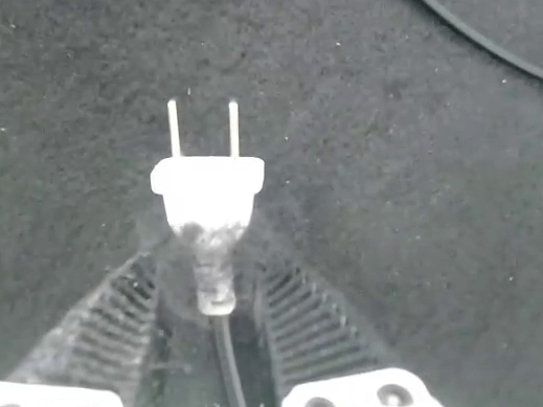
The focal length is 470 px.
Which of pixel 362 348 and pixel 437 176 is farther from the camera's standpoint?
pixel 437 176

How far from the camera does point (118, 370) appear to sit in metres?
0.08

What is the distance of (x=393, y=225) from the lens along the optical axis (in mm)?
166

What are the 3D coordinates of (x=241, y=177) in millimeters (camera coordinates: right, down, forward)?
(-7, -6, 109)

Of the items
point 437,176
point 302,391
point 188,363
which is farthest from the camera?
point 437,176

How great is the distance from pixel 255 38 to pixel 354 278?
0.288 ft

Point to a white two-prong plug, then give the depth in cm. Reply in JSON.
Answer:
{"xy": [206, 193], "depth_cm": 10.7}

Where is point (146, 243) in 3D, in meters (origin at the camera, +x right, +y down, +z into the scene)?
(-0.040, 0.013, 0.152)

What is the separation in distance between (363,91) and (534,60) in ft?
0.21

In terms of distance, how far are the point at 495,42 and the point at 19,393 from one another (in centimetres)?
17.8

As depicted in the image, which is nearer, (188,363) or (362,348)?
(362,348)

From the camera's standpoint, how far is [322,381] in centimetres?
8.1

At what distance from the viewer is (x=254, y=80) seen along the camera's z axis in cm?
15.9

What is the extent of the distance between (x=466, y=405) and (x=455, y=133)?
93 millimetres

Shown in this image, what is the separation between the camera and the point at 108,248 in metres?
0.15

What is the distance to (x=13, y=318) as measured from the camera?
14.5cm

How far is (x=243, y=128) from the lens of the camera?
0.518 ft

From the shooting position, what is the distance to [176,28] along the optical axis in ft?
0.51
